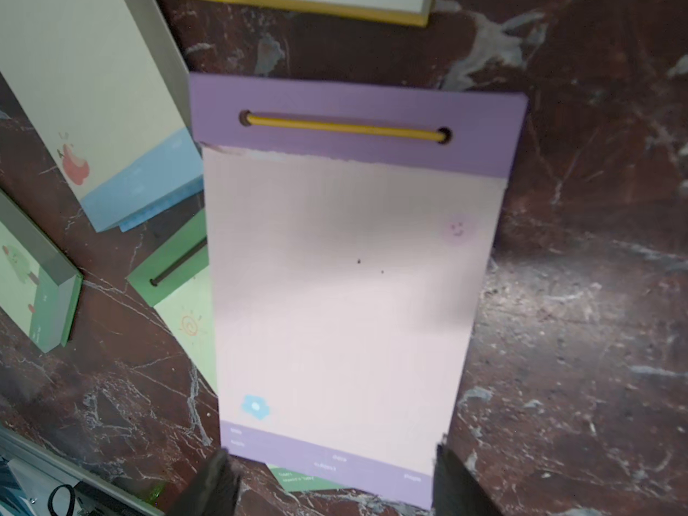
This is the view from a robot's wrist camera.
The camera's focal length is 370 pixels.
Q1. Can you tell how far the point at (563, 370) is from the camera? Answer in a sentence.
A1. The point at (563, 370) is at a depth of 13.3 cm.

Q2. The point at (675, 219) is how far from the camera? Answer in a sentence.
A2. Along the camera's viewing axis, the point at (675, 219) is 10.3 cm out.

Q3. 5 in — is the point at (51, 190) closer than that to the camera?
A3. No.

